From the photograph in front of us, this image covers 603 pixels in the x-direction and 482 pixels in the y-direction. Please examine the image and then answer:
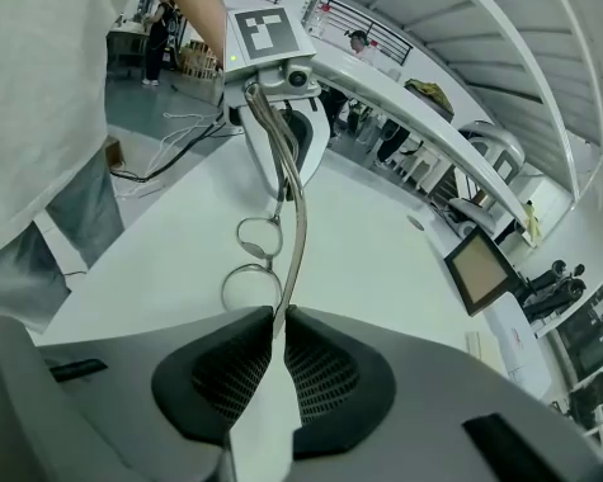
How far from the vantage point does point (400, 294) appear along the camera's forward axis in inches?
10.01

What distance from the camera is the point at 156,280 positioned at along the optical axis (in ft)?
0.417

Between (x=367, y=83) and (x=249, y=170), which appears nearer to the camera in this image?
(x=249, y=170)

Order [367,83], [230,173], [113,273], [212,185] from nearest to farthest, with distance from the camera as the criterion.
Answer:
1. [113,273]
2. [212,185]
3. [230,173]
4. [367,83]

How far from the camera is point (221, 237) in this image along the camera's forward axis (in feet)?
0.610

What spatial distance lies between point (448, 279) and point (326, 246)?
0.294 m

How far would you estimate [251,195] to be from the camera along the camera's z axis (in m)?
0.255

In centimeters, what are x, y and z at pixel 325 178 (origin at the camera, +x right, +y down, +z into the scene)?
(5.7, -14.2, 41.9)

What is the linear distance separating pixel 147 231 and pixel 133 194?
125.5 centimetres

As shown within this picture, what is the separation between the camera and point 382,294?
0.238m

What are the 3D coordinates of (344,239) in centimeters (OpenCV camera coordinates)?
(6.4, -0.2, 28.6)

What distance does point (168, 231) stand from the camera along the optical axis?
0.158m

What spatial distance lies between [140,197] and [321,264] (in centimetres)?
132.3

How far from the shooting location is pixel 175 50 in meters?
2.041

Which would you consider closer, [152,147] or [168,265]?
[168,265]

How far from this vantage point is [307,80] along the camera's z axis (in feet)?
0.480

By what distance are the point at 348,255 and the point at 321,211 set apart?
0.089 metres

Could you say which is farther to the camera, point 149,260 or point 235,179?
point 235,179

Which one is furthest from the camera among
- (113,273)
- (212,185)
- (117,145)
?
(117,145)

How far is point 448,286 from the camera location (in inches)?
13.05

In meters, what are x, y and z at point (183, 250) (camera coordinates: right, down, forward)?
(-0.106, 0.011, 0.155)

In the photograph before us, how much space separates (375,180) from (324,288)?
38.99 inches

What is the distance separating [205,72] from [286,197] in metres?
4.117
